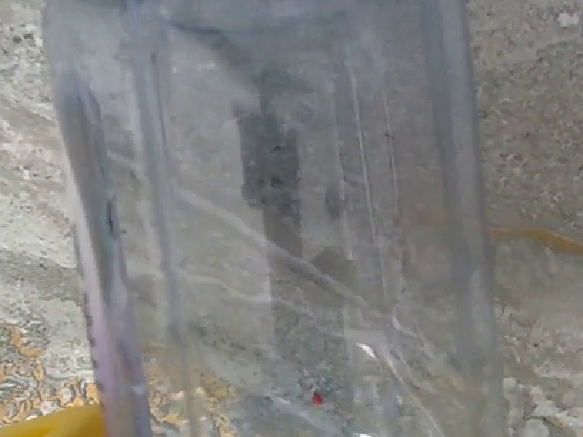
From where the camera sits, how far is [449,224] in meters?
0.108

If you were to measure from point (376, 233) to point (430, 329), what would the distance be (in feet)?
0.074

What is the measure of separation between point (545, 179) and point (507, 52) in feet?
0.084

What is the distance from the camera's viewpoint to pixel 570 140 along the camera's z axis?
4.09 inches

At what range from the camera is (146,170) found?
111 millimetres

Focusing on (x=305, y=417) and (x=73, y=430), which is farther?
(x=305, y=417)

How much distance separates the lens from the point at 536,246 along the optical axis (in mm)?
107

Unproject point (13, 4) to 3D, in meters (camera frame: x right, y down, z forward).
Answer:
(-0.052, -0.040, 0.110)

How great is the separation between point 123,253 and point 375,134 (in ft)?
0.179

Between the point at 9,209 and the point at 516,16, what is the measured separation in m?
0.105

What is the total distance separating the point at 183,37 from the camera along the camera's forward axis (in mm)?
108

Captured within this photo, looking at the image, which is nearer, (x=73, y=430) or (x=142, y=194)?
(x=73, y=430)

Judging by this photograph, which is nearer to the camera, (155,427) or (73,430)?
(73,430)

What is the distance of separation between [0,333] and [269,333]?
0.054 m

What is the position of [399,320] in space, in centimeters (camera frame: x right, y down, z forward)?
(2.2, 2.0, 11.1)

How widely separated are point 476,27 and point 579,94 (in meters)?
0.024

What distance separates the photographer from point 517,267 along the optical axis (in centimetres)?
10.7

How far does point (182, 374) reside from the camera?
115mm

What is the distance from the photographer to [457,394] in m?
0.111

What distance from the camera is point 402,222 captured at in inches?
4.27

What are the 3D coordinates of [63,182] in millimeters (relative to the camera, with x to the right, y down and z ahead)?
(-44, -7, 113)
